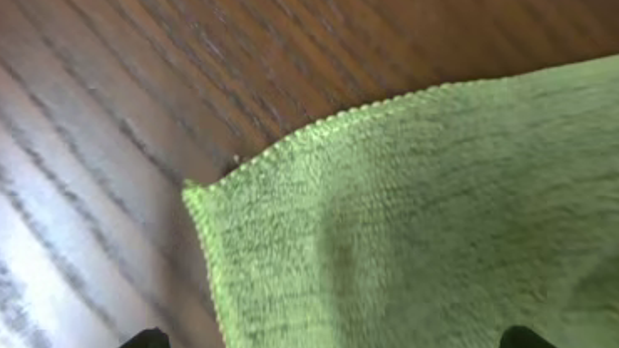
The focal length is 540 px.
Distance of point (521, 4) from the lens?
0.137 metres
What's the z-distance of point (86, 248) from the camera?
0.150 metres
Where along the depth axis is point (504, 57), counting from the camera?
0.138 metres
